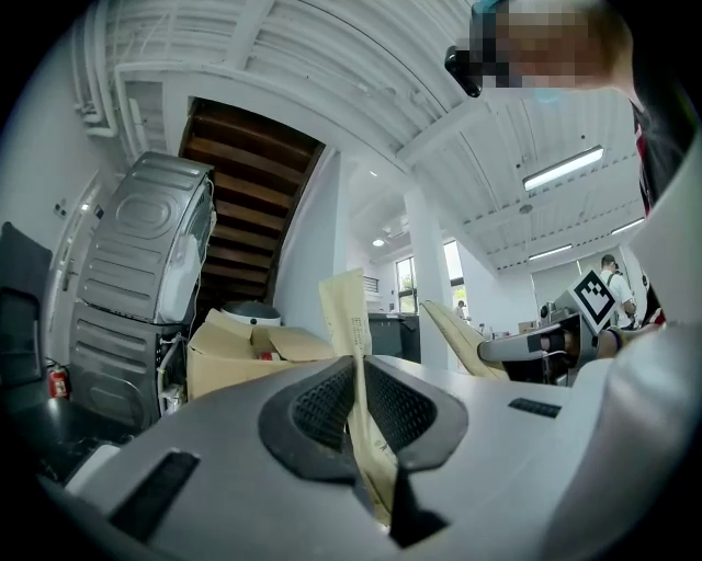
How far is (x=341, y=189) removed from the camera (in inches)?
45.06

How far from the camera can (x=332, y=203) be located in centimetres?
115.3

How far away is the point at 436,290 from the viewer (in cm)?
128.1

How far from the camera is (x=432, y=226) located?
144.1 cm

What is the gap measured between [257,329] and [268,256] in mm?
1366

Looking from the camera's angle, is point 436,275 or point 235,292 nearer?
point 436,275

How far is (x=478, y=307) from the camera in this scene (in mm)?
4829

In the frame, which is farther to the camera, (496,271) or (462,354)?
(496,271)

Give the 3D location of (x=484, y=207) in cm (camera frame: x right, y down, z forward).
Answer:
(215.6, -114.4, 216.9)

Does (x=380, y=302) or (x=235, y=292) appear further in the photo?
(x=380, y=302)

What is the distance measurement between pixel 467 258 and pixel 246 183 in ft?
20.78

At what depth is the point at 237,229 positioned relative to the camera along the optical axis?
1590mm

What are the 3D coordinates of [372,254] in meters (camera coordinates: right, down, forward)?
(0.679, -0.769, 5.546)

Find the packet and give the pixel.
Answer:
(349, 321)

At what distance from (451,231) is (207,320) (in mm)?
3111

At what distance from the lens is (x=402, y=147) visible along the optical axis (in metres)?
1.43

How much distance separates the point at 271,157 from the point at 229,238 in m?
0.95

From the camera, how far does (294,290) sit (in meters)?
1.48
